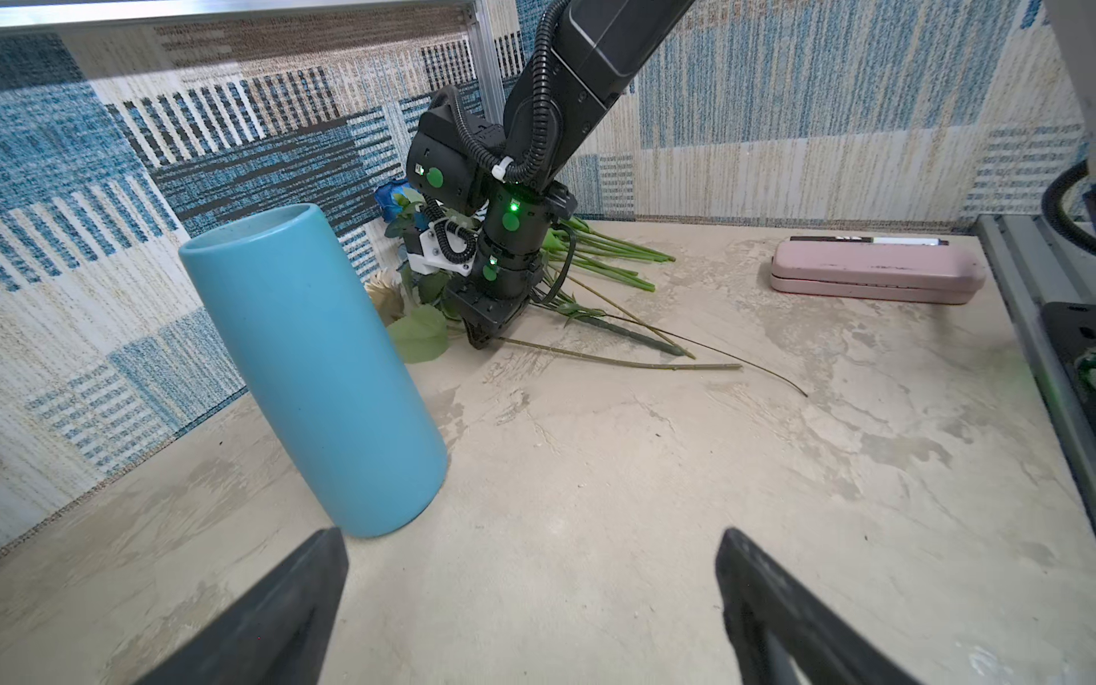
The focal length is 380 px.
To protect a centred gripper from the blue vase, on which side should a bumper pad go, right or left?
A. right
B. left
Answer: B.
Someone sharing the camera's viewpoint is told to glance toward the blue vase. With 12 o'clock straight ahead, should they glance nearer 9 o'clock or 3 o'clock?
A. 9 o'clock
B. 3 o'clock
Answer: A.
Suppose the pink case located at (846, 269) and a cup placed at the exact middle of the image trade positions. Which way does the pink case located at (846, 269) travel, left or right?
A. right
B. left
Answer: B.
